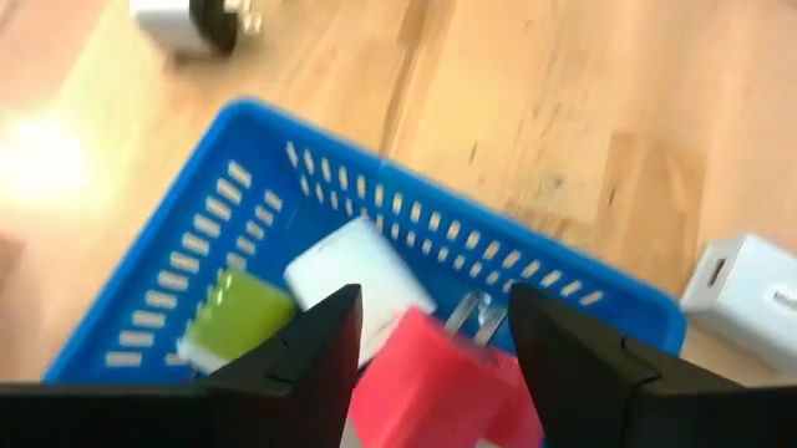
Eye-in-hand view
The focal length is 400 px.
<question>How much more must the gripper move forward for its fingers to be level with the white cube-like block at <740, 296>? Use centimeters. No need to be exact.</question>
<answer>3 centimeters</answer>
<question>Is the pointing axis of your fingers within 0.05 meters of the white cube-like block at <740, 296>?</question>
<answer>No</answer>
